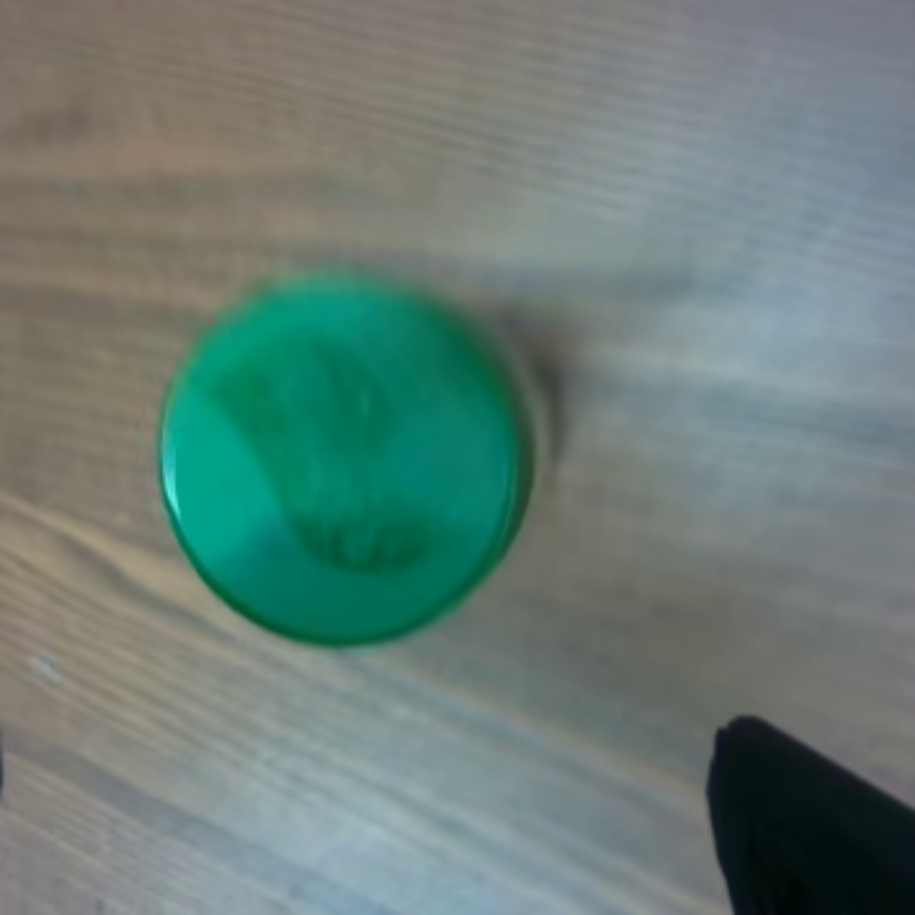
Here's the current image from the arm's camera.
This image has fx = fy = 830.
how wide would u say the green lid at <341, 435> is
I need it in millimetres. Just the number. 64
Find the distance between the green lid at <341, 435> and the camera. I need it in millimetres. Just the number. 140
